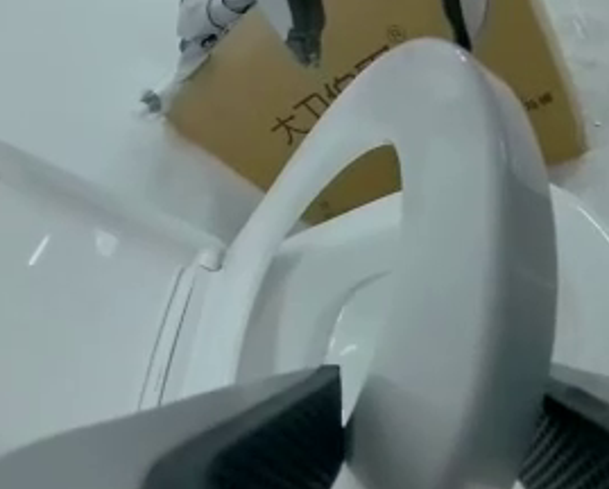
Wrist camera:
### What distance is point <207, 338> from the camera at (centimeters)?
Depth: 46.0 cm.

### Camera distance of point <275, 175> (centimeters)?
Roughly 89.2 cm from the viewpoint.

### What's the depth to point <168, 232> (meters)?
Approximately 0.521 m.

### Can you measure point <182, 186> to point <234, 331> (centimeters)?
It comes to 51.4 cm.

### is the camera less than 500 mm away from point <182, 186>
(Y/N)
N.

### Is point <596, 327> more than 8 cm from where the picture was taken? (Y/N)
Y.

